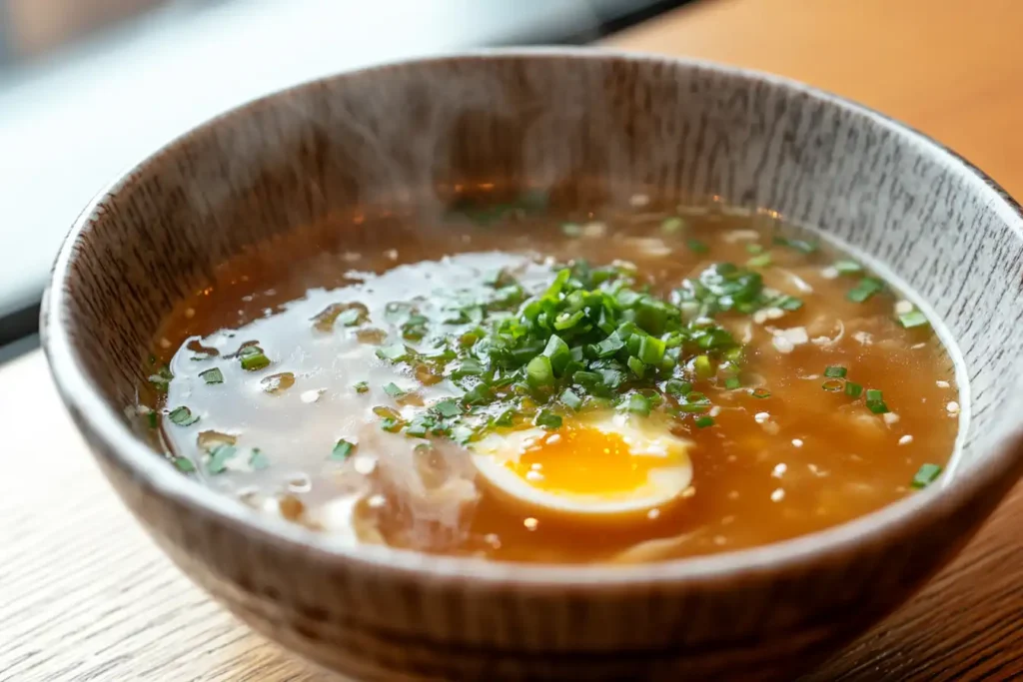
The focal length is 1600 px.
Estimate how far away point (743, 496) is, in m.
0.315
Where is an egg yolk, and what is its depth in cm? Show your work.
Pixel: (585, 464)
Opposite edges: (508, 462), (665, 464)
Size in the image = sqrt((665 - 508)**2 + (464 - 462)**2) = 157 px
True size ~ 3.1 cm
Distance = focal length * true size / size in the image = 1600 * 3.1 / 157 = 31.6 cm
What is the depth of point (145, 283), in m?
0.340
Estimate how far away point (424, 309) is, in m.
0.369
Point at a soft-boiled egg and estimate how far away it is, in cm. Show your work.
Pixel: (588, 467)
Opposite edges: (476, 467), (690, 467)
Size in the image = 690 - 476 = 214 px
True size ~ 4.3 cm
Distance = focal length * true size / size in the image = 1600 * 4.3 / 214 = 32.1 cm
